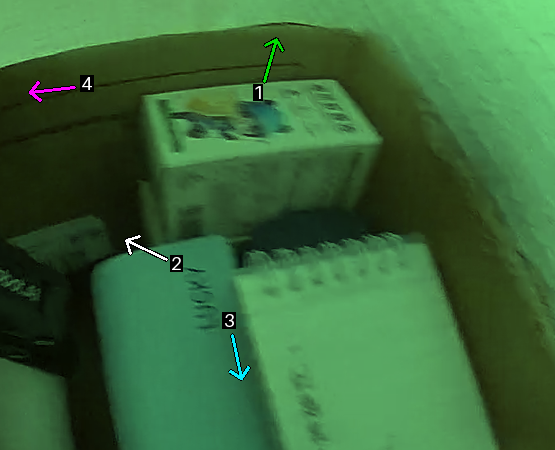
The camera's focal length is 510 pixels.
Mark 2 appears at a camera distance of 0.283 m.
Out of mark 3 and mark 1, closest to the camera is mark 3.
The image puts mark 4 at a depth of 0.197 m.
